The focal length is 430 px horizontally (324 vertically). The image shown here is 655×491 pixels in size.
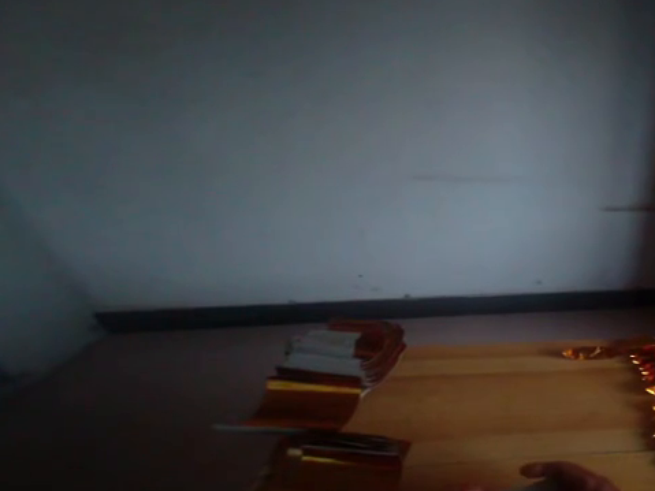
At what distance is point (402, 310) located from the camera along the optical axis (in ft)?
6.349

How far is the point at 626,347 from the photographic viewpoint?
0.578 meters

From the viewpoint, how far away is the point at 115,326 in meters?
2.234

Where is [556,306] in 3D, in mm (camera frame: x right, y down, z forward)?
(908, 319, 1746)

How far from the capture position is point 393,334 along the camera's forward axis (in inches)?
27.73

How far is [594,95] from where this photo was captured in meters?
1.309

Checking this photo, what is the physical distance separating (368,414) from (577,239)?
128.4cm

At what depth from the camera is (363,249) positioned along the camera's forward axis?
1837 millimetres

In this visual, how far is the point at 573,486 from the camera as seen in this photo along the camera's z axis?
0.991 ft

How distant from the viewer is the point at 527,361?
619 millimetres

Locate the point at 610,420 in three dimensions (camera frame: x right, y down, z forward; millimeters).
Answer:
(309, 281, 424)

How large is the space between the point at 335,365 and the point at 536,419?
0.287 metres

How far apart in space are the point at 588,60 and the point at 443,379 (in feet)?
4.470

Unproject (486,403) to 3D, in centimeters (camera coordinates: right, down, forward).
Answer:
(17.7, 27.3, 53.4)

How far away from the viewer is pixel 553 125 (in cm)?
140.7
